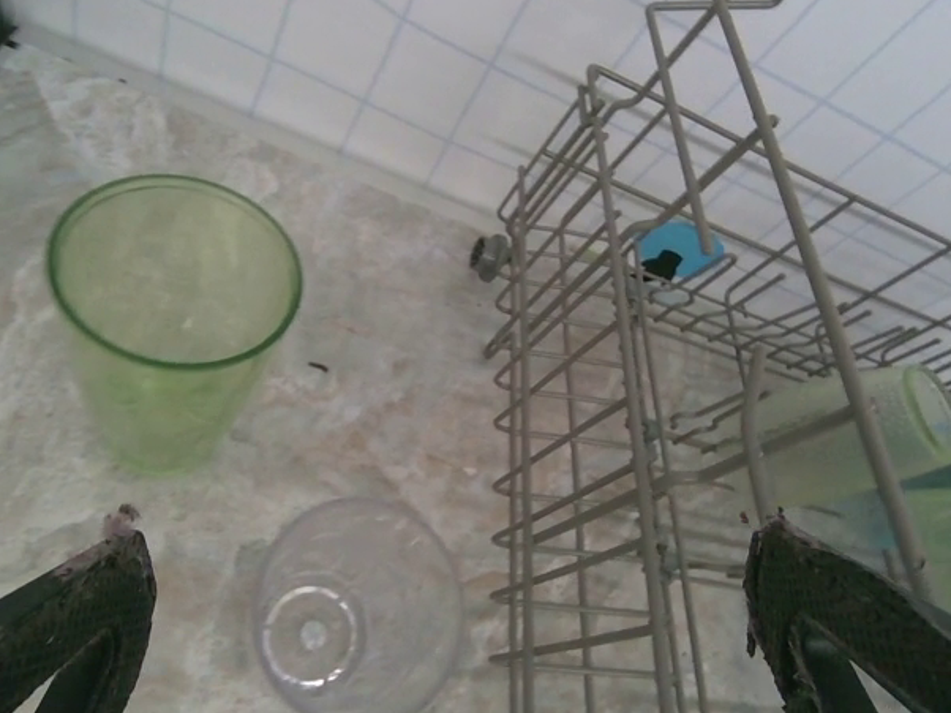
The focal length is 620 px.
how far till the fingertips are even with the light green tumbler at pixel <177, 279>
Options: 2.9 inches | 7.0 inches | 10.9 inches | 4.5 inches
7.0 inches
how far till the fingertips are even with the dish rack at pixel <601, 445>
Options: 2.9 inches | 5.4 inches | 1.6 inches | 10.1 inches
10.1 inches
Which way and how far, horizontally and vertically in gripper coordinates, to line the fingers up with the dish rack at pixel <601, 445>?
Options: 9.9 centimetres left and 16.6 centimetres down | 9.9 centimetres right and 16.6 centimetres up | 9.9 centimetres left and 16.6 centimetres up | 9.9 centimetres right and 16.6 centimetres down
9.9 centimetres right and 16.6 centimetres down
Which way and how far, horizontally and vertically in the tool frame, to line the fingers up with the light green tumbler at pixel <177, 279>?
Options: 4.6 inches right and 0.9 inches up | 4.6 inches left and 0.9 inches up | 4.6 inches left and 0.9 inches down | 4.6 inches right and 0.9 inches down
4.6 inches left and 0.9 inches down
